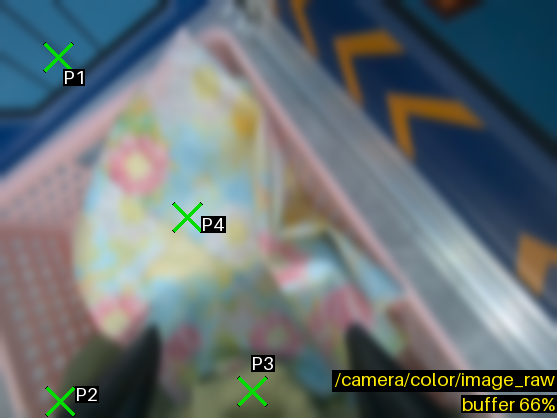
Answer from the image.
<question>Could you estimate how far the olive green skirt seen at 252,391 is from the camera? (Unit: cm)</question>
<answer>The camera is separated from the olive green skirt seen at 252,391 by 13.7cm.</answer>
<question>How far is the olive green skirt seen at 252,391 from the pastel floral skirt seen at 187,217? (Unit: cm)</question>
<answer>A string stretched from the olive green skirt seen at 252,391 to the pastel floral skirt seen at 187,217 would measure 12.9cm.</answer>
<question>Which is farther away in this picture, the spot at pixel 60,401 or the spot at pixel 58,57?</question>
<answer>Comparing the spot at pixel 58,57 and the spot at pixel 60,401, the more distant object is the spot at pixel 58,57.</answer>
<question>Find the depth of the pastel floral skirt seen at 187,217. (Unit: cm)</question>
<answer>The z-distance from the camera to the pastel floral skirt seen at 187,217 is 20.0cm.</answer>
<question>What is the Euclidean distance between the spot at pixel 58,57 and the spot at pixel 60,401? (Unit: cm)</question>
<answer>In the real scene, the spot at pixel 58,57 and the spot at pixel 60,401 are separated by 30.3cm, point to point.</answer>
